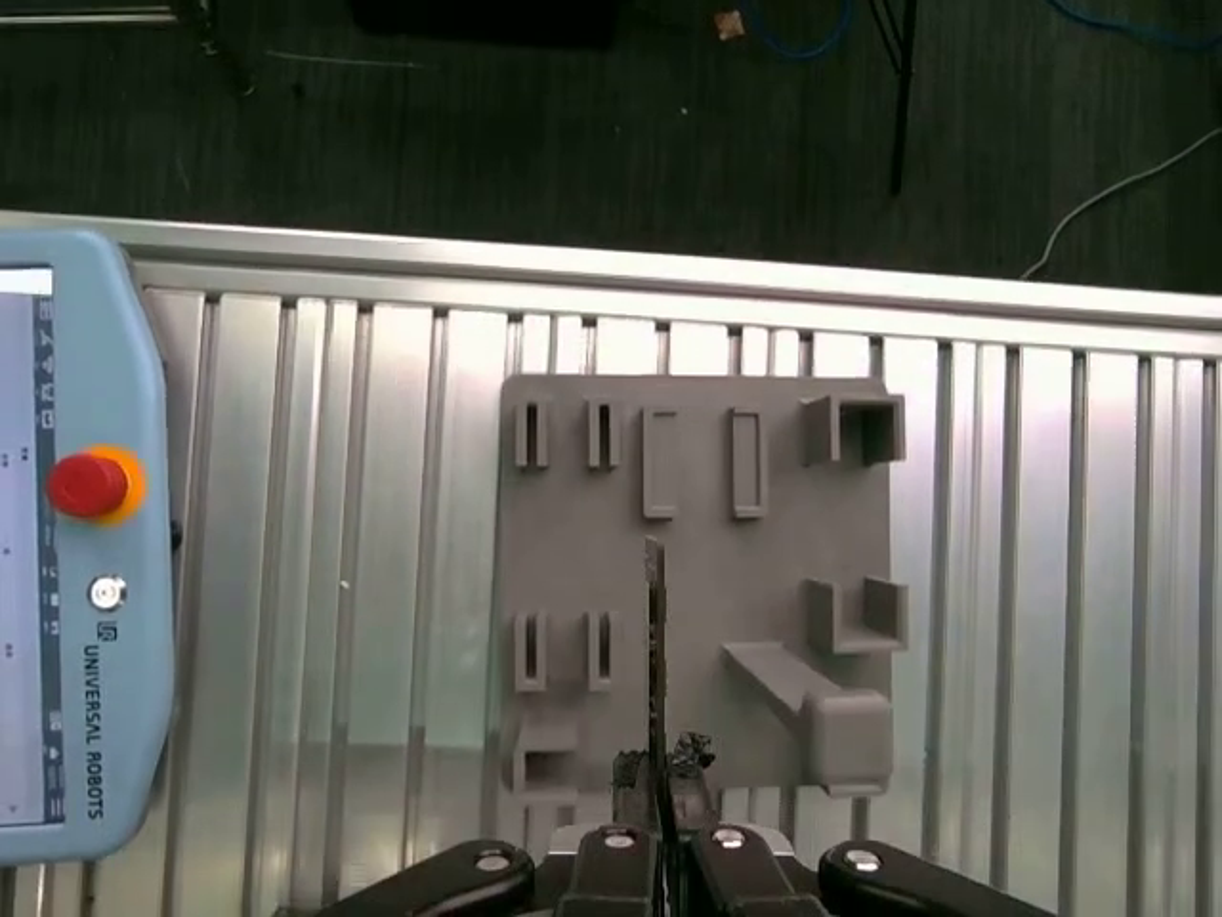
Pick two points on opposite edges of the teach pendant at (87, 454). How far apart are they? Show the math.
True size ≈ 29.0 cm
Edge pixels: (87, 232), (87, 858)
Size in pixels = 858 - 232 = 626 px
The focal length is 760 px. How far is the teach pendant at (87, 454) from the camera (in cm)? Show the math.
Distance from the camera = focal length · true size / size in pixels = 760 · 29.0 / 626 = 35.2 cm
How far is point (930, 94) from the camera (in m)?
1.28
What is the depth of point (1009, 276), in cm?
127.8
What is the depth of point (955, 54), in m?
1.29
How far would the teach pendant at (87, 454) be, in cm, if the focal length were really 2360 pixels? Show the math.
Distance from the camera = focal length · true size / size in pixels = 2360 · 29.0 / 626 = 109.3 cm
